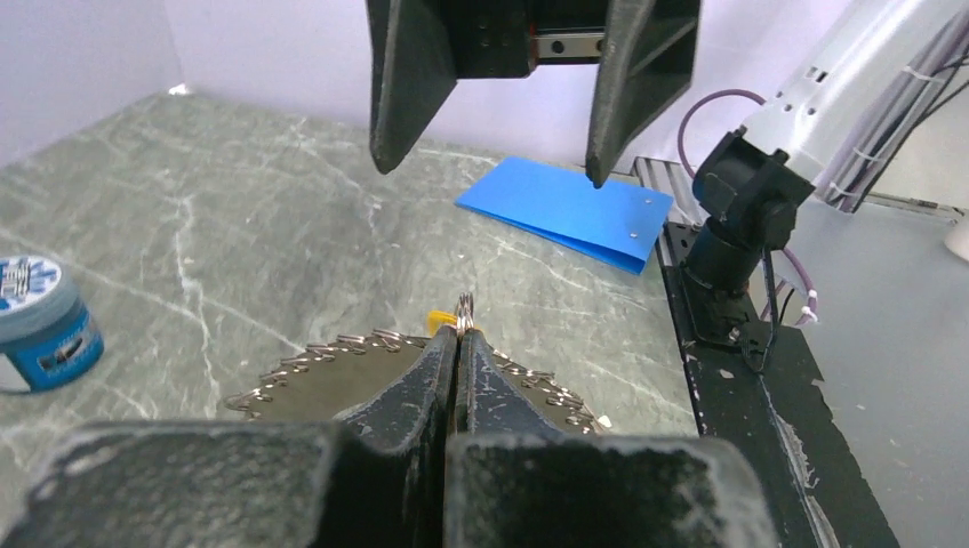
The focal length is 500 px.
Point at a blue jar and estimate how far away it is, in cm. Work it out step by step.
Position in the image: (51, 345)
Edges: (51, 260), (51, 388)
Size in pixels = 388 - 260 = 128 px
Physical size: about 8.5 cm
Depth = focal length * physical size / size in pixels = 500 * 8.5 / 128 = 33.2 cm
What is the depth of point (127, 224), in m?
0.473
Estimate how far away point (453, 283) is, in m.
0.469
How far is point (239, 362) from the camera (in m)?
0.367
